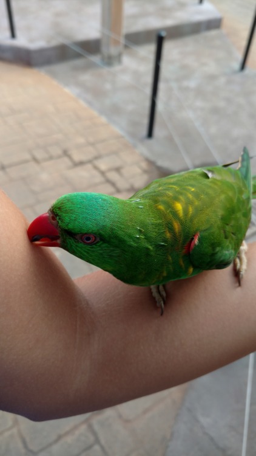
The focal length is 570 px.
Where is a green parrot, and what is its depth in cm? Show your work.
Location: (157, 226)
Opposite edges: (31, 241), (250, 215)
Size in pixels = sqrt((250 - 31)^2 + (241 - 215)^2) = 221 px
True size ≈ 15.5 cm
Distance from the camera = focal length * true size / size in pixels = 570 * 15.5 / 221 = 40.0 cm
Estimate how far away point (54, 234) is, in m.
0.365
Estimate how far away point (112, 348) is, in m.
0.375
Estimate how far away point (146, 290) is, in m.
0.410
